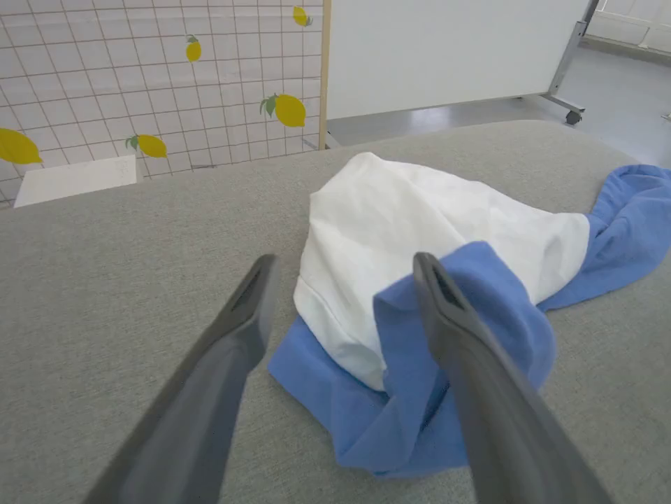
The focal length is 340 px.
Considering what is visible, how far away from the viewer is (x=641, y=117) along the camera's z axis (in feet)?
4.99

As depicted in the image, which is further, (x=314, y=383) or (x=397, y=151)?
(x=397, y=151)

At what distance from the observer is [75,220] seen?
294 mm

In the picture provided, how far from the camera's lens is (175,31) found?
0.64m

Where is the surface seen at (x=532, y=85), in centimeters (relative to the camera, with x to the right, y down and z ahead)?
(81.7, -69.2, 137.7)

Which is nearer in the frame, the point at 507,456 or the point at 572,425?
the point at 507,456

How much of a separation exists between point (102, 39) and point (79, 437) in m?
0.72

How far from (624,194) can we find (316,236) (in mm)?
385

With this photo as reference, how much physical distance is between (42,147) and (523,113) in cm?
162.9

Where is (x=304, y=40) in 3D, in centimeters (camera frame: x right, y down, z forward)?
(-7.1, -48.4, 75.6)

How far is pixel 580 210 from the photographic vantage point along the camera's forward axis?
350 mm

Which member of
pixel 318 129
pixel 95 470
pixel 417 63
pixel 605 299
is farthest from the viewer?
pixel 417 63

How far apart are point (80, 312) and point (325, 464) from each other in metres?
0.19

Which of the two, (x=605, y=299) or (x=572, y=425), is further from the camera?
(x=605, y=299)

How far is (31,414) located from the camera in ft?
0.58

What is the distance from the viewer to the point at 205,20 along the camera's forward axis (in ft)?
2.14

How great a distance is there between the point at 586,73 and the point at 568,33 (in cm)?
89.4

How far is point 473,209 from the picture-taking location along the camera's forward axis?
233 mm

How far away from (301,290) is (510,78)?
4.848ft

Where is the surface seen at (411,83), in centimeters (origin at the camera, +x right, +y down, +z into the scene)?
(25.7, -57.3, 113.7)

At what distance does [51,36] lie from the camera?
568mm

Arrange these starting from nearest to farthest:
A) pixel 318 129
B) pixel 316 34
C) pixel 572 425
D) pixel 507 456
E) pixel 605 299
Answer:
pixel 507 456 → pixel 572 425 → pixel 605 299 → pixel 316 34 → pixel 318 129

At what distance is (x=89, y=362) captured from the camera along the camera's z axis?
201 mm
